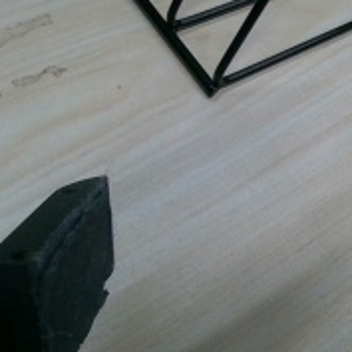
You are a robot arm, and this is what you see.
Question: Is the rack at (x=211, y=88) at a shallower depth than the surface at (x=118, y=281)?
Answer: no

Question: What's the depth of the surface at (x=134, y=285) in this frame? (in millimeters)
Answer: 130 millimeters

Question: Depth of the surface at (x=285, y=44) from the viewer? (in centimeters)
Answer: 17.5 centimeters

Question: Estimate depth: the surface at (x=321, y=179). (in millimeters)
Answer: 146 millimeters

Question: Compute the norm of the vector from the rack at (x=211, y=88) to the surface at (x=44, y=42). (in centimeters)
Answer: 6.6 centimeters

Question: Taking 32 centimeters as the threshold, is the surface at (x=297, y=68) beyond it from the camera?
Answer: no

